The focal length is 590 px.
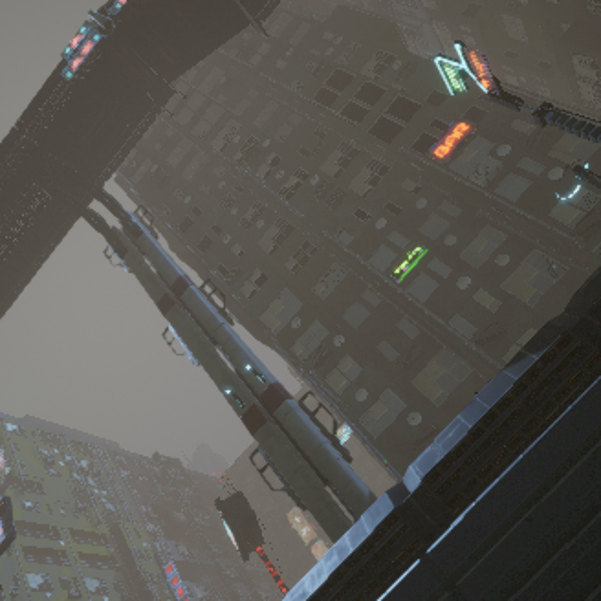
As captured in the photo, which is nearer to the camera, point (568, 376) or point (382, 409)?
point (568, 376)

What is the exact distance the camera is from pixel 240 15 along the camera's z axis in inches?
1273

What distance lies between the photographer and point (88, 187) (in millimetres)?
33852

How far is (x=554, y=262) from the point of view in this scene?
1061 inches

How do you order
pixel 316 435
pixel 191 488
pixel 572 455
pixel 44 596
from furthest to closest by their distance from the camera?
pixel 191 488 → pixel 44 596 → pixel 316 435 → pixel 572 455

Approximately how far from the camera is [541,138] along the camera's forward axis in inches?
1164

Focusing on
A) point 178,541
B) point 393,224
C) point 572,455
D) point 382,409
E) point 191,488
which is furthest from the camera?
point 191,488

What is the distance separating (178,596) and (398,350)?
4007 centimetres

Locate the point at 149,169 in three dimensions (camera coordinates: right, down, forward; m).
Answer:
(-11.75, -9.83, 46.02)

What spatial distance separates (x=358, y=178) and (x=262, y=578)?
191 ft

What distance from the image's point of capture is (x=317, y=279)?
3388 cm

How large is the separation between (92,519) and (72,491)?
377cm

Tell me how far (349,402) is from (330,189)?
12.9 metres

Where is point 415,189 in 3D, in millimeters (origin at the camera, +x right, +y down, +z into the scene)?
(6164, -5840, 33111)

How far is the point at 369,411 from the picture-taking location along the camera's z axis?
2684 cm

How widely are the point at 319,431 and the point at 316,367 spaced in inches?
306

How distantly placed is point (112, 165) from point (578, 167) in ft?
84.4

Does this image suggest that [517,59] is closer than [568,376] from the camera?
No

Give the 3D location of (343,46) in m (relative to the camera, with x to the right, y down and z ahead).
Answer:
(2.77, -16.75, 41.60)

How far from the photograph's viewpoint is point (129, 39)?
32598 millimetres

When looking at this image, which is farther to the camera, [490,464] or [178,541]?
[178,541]

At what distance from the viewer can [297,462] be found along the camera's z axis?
21034mm

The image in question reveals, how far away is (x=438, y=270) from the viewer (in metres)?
28.2
